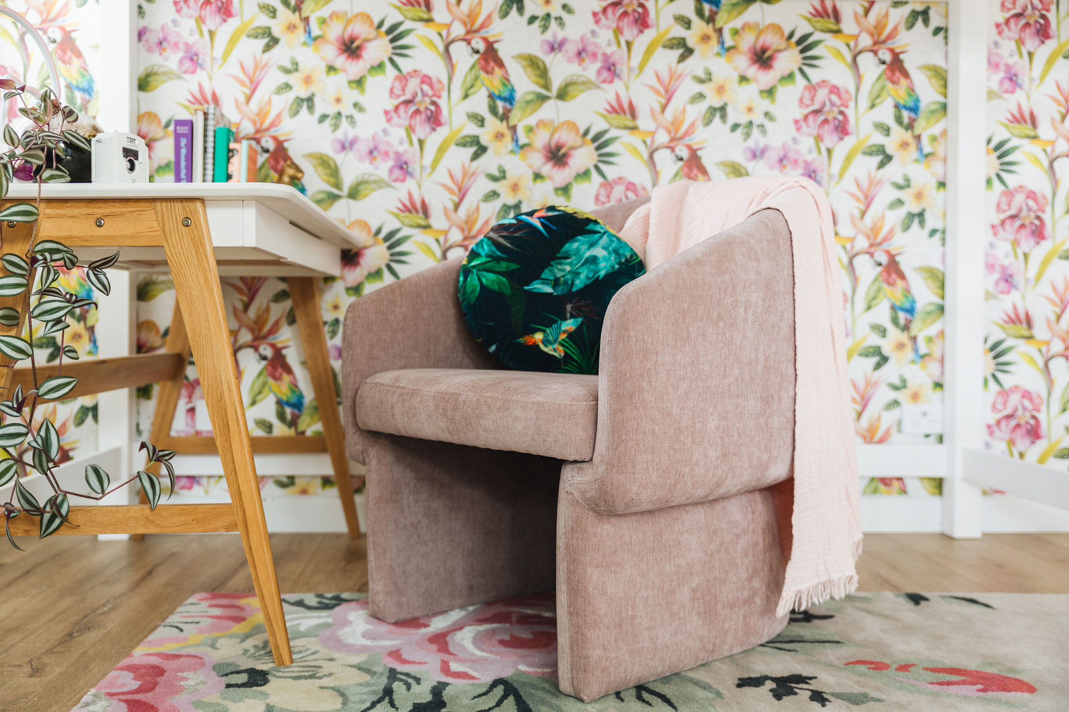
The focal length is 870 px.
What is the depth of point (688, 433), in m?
1.220
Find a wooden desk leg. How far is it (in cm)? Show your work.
Location: (222, 392)
Edge pixels: (177, 200), (283, 662)
Size in pixels = √((283 - 177)² + (662 - 200)²) = 474 px
Physical size ≈ 72.7 cm
Distance from the camera = focal length · physical size / size in pixels = 870 · 72.7 / 474 = 133.4 cm
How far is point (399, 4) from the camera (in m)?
2.183
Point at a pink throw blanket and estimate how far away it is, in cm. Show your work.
Location: (815, 369)
Edge pixels: (732, 180), (851, 590)
Size in pixels = √((851 - 732)² + (590 - 180)²) = 427 px
Physical size ≈ 68.2 cm
Distance from the camera = focal length · physical size / size in pixels = 870 · 68.2 / 427 = 139.0 cm
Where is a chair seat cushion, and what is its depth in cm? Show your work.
Location: (484, 409)
Edge pixels: (356, 399), (595, 418)
Size in pixels = √((595 - 356)² + (418 - 399)²) = 240 px
Physical size ≈ 35.4 cm
Distance from the camera = focal length · physical size / size in pixels = 870 · 35.4 / 240 = 128.3 cm
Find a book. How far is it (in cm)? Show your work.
Location: (209, 143)
Edge pixels: (208, 182), (209, 106)
Size in pixels = √((209 - 208)² + (182 - 106)²) = 76 px
Physical size ≈ 16.8 cm
Distance from the camera = focal length · physical size / size in pixels = 870 · 16.8 / 76 = 192.3 cm
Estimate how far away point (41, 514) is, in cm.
127.9
